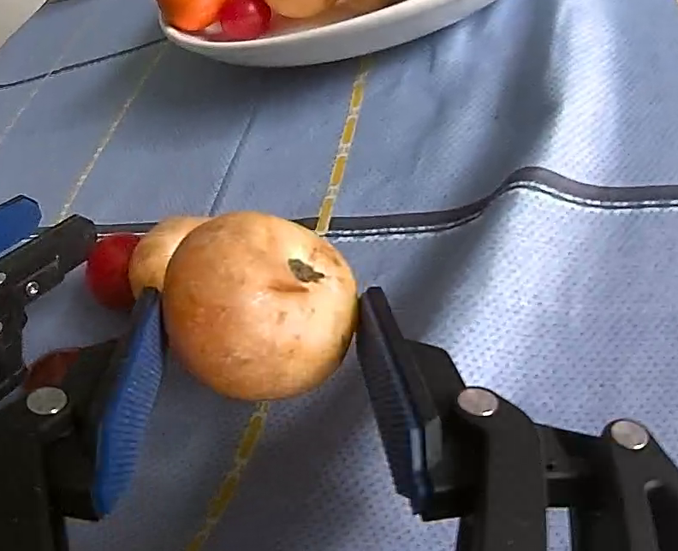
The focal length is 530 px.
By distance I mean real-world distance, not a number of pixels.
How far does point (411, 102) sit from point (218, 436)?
146 millimetres

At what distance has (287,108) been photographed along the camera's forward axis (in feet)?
0.76

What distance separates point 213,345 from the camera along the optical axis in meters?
0.10

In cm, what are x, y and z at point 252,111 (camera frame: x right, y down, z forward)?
(-4.1, -7.8, 24.0)

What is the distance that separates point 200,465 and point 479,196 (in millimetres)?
124

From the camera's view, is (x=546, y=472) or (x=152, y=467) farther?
(x=152, y=467)

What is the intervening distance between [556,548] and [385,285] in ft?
0.32

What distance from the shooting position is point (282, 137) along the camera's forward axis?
0.731 ft

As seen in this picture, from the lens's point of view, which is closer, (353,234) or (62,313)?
(353,234)

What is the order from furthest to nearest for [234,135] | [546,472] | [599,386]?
[234,135] → [599,386] → [546,472]

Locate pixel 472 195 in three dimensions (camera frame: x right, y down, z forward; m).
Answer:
(0.045, -0.025, 0.172)

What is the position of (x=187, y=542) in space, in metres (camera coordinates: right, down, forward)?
(-0.042, 0.083, 0.141)

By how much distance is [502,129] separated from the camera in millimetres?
181

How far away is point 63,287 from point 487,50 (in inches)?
8.69

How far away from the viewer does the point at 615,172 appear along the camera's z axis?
0.503 ft

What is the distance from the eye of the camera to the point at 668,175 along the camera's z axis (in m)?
0.14

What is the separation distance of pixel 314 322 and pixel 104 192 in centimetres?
19.3

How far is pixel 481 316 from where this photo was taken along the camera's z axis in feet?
0.46

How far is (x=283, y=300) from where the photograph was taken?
10.6 cm

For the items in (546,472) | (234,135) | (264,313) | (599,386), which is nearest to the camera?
(546,472)

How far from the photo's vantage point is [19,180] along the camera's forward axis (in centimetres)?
30.4

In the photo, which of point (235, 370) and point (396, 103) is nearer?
point (235, 370)

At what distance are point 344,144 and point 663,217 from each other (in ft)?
0.41
